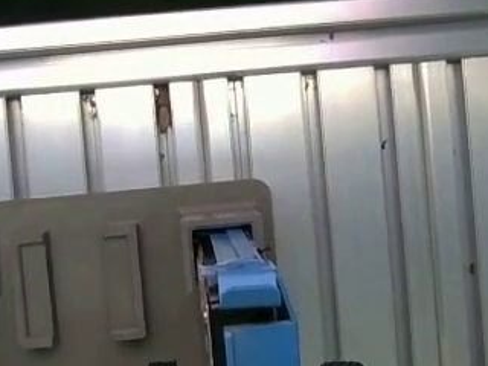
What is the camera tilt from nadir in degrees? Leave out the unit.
5
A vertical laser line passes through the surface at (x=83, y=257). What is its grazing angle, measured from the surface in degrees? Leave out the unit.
89
